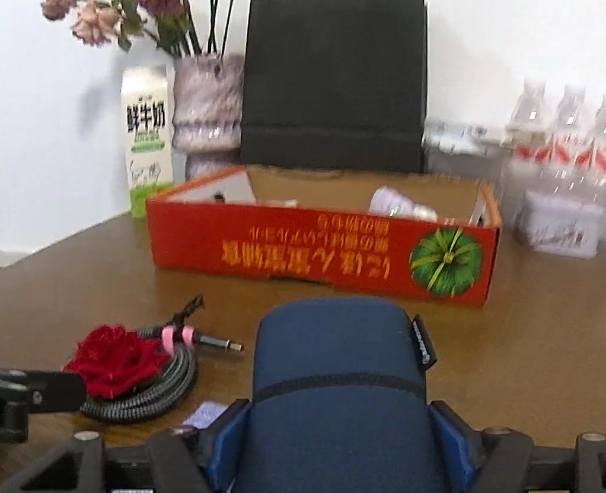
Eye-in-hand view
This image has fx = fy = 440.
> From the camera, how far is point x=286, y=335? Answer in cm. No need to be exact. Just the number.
15
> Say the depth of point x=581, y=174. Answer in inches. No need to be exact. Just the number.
21
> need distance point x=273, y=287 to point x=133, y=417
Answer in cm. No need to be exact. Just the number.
19
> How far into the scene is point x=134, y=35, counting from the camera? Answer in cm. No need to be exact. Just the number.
58
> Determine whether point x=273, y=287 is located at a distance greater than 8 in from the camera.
Yes.
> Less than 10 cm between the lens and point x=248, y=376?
No.
